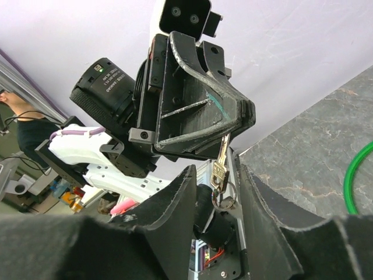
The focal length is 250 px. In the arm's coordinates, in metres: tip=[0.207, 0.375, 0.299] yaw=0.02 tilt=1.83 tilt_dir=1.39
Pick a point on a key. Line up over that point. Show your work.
Key: at (221, 159)
Going straight down, the gripper lands at: (218, 169)
Gap right in the picture: about 0.005 m
Gap up in the picture: about 0.002 m
Picture right, in the arm's axes = (cos(yaw), sin(yaw)) = (cos(0.02), sin(0.02)) = (1.000, 0.020)
Picture up, in the arm's axes = (-sin(yaw), cos(yaw)) = (-0.020, 1.000)
Move = gap right * picture right + gap up * picture up = 0.005 * (1.000, 0.020) + 0.002 * (-0.020, 1.000) = (0.005, 0.002) m
Goal = tip + move = (0.207, 0.375) + (0.005, 0.002) = (0.212, 0.377) m
Distance to move = sqrt(0.005^2 + 0.002^2) = 0.005 m
Already lined up (within 0.02 m)? 0.005 < 0.02, so yes
